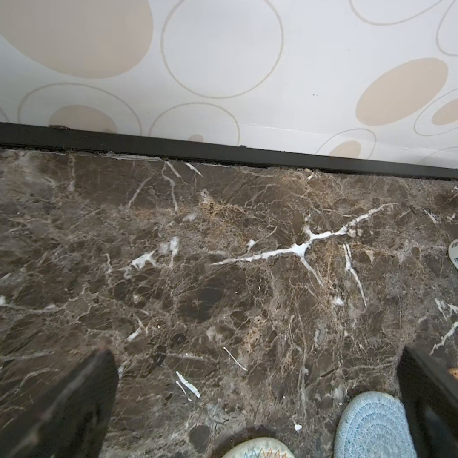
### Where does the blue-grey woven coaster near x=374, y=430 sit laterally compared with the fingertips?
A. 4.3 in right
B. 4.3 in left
A

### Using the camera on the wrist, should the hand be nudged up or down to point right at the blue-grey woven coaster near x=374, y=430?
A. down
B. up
A

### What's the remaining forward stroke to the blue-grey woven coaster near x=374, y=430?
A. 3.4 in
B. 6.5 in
A

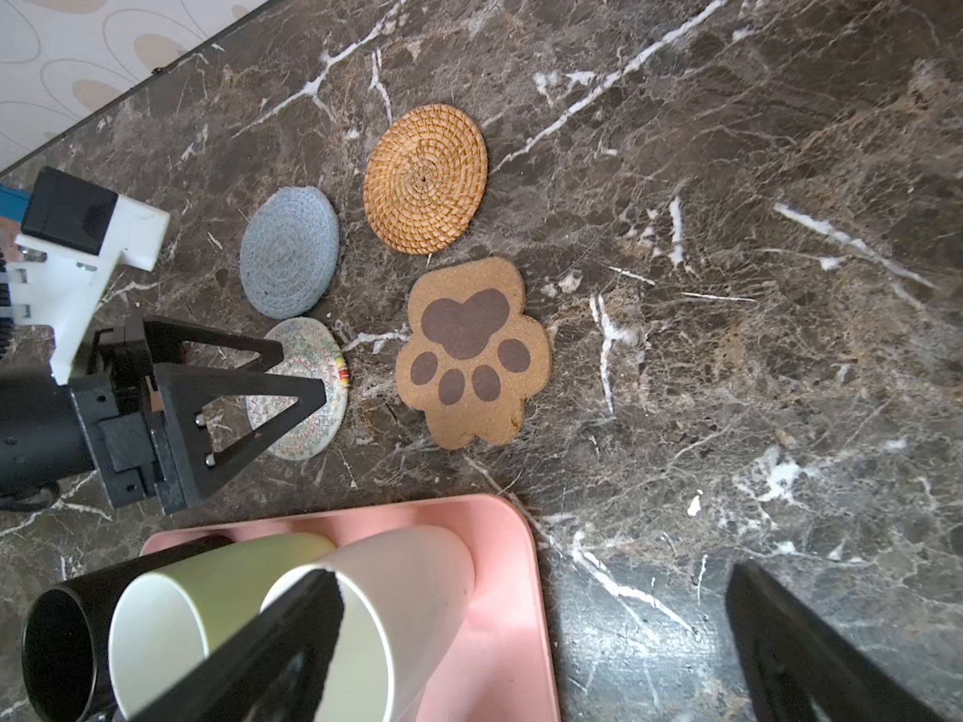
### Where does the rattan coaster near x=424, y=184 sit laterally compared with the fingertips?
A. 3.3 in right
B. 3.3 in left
B

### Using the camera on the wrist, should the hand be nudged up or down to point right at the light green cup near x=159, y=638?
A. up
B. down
B

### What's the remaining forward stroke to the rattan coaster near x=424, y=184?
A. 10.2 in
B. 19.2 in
A

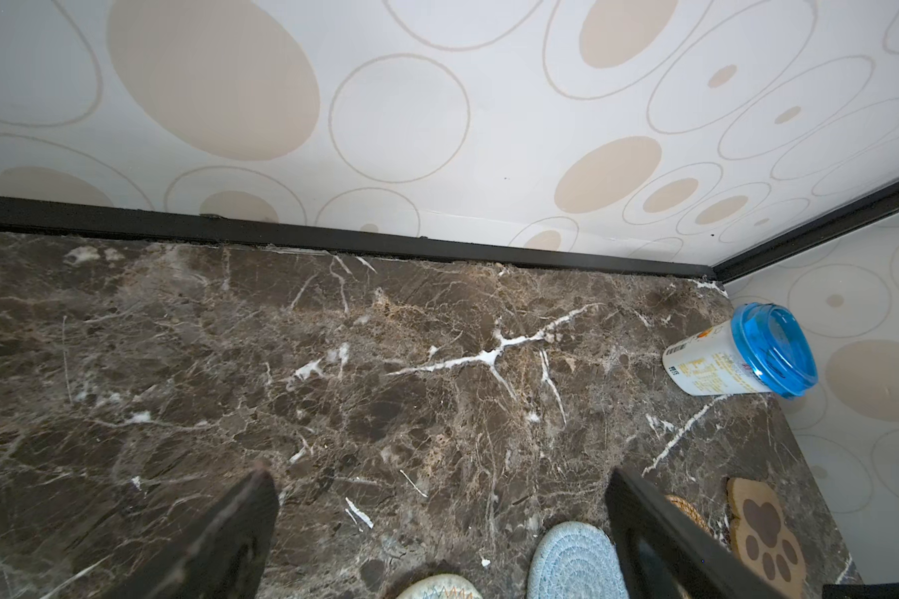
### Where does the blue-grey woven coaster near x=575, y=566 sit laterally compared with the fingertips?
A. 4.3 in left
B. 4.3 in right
B

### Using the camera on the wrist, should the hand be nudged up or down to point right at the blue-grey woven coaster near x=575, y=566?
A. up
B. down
B

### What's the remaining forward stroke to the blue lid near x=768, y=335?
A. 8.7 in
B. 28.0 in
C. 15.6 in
A

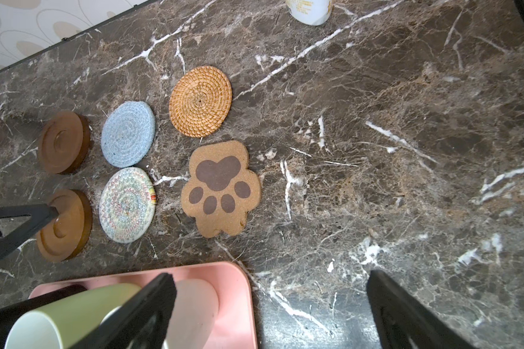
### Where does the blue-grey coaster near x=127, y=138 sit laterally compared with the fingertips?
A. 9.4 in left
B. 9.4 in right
A

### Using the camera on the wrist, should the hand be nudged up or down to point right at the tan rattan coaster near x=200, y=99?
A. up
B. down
A

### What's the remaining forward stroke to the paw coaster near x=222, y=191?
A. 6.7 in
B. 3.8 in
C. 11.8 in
A

